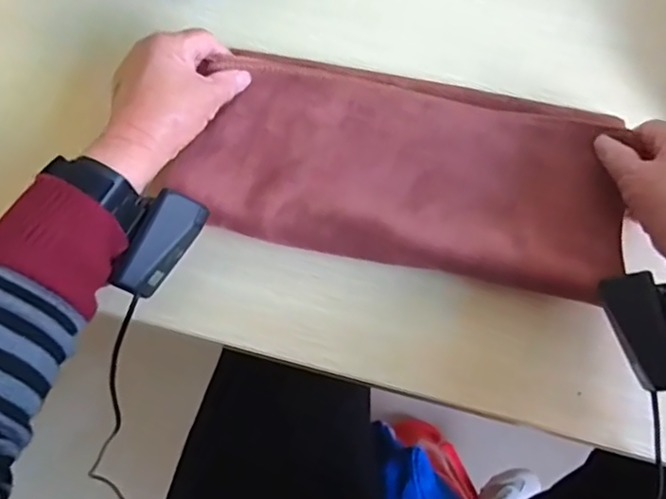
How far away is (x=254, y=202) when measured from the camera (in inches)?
16.06

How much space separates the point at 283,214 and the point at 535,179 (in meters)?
0.188

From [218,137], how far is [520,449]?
0.823 metres

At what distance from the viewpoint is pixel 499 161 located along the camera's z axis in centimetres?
41.8

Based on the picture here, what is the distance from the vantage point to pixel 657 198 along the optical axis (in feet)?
1.101

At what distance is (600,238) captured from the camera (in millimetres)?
391

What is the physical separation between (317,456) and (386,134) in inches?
12.15

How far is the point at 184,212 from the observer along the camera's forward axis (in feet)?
1.222

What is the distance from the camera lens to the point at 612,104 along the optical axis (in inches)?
17.75

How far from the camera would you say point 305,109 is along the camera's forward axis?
17.57 inches

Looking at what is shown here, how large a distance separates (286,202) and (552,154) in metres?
0.204

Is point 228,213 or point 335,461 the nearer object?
point 228,213

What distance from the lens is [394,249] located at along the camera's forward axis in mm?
392

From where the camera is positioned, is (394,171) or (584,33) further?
(584,33)

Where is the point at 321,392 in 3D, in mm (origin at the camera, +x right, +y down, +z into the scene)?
(-11, 138, 549)

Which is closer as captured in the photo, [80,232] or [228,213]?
[80,232]

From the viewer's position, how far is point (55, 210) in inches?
13.54

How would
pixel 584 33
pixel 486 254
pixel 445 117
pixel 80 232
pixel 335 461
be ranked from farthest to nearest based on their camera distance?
1. pixel 335 461
2. pixel 584 33
3. pixel 445 117
4. pixel 486 254
5. pixel 80 232

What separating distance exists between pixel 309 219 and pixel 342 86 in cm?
12.3

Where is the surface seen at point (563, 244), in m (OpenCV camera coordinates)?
(0.162, -0.004, 0.387)

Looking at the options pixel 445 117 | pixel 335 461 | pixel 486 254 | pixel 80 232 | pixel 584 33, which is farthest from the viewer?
pixel 335 461

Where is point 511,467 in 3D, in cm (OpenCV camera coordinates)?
(31.4, 38.4, 97.9)

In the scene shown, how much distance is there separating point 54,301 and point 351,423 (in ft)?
1.025
